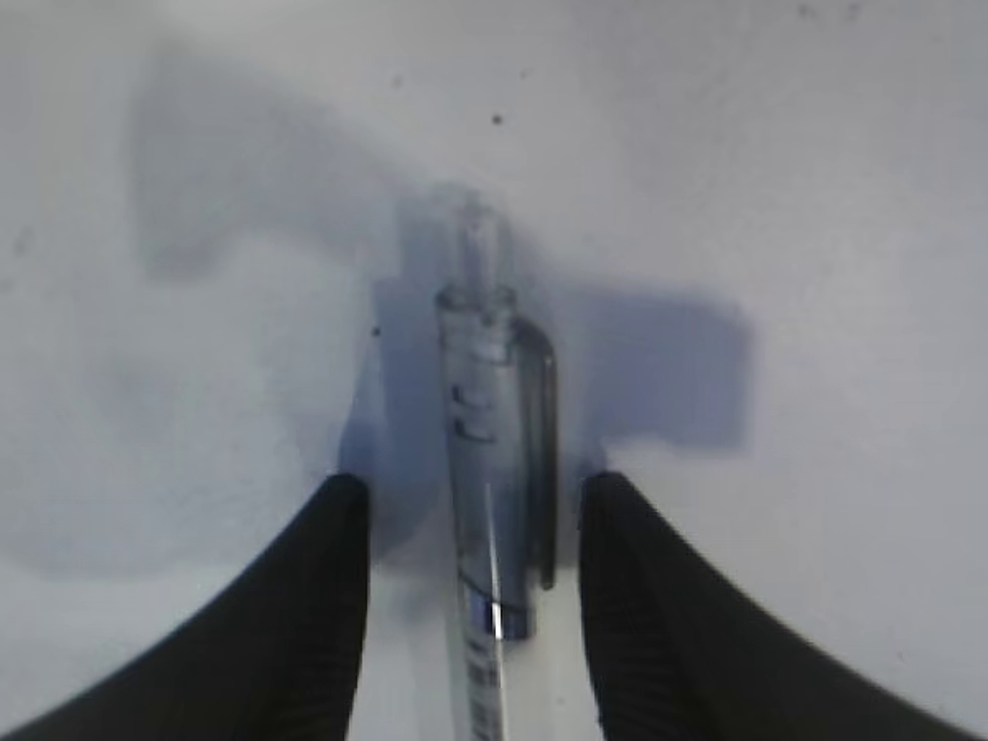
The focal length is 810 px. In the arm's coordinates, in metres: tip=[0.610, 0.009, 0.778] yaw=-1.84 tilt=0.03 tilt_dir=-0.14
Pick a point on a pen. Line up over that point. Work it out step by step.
Pen: at (499, 361)
Where the gripper would land: (476, 531)
Error right in the image ~ 0.003 m
Error up in the image ~ 0.031 m
Image right, in the arm's axes = (cos(yaw), sin(yaw)) = (cos(-1.84), sin(-1.84)) = (-0.266, -0.964)
Image up, in the arm's axes = (-sin(yaw), cos(yaw)) = (0.964, -0.266)
Move = error right * image right + error up * image up = 0.003 * (-0.266, -0.964) + 0.031 * (0.964, -0.266) = (0.029, -0.011) m
Target = tip + move = (0.610, 0.009) + (0.029, -0.011) = (0.639, -0.002) m
Distance to move = sqrt(0.029**2 + (-0.011)**2) = 0.031 m
Lined up before moving (within 0.02 m)? 0.031 >= 0.02, so no
